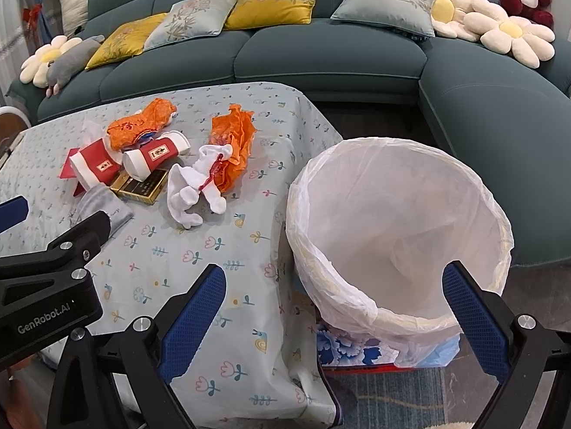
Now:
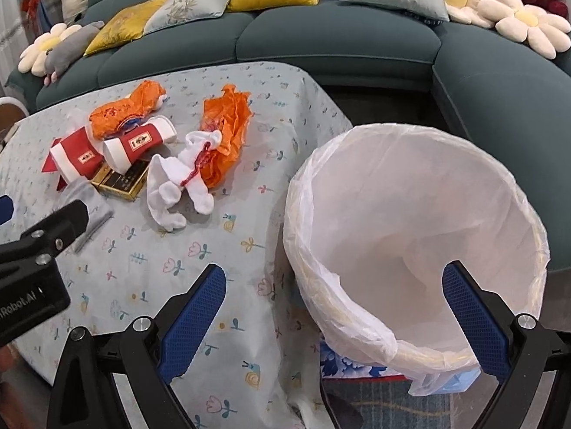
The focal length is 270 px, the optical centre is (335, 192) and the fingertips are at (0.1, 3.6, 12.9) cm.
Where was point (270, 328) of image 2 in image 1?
[275, 304]
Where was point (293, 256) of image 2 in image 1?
[293, 242]
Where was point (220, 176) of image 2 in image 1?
[230, 183]
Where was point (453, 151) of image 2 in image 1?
[428, 158]
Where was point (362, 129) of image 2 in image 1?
[349, 142]
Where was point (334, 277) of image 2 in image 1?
[327, 259]
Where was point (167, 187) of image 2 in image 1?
[186, 190]
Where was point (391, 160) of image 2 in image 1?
[375, 167]
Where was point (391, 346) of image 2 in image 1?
[372, 310]
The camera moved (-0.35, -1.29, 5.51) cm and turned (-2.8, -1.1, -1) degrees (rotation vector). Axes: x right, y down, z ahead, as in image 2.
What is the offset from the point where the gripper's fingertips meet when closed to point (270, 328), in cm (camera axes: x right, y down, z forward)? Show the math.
Same point in image 1: (275, 304)
Lens distortion: too large to triangulate
Estimated depth ~ 18.8 cm
Right of the camera ~ -5.1 cm
Down from the camera ~ 10.7 cm
From the fingertips = (right, down, depth) - fingertips = (-5.1, 10.7, 18.8) - (0.1, 3.6, 12.9) = (-5.2, 7.1, 5.9) cm
Between the fingers? no
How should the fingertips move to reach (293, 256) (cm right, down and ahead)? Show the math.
Same point in image 1: (293, 242)
Lens distortion: small
Corrected for the turn = (293, 242) rotated by (2.8, 1.1, 1) degrees = (298, 228)
Shift in y = 228 - 256 = -28 px
Pixels from centre = 228 - 192 = 36 px
Depth = (focal length * move down - pixels from centre * move ahead) / shift = (270 * (-1.29) - 36 * 5.51) / (-28) = (-348.3 - 198.36) / (-28) = -546.66 / (-28) = 19.5 cm
Right of the camera ~ -3.1 cm
Down from the camera ~ 4.8 cm
From the fingertips = (right, down, depth) - fingertips = (-3.1, 4.8, 19.5) - (0.1, 3.6, 12.9) = (-3.2, 1.2, 6.6) cm
Between the fingers? no
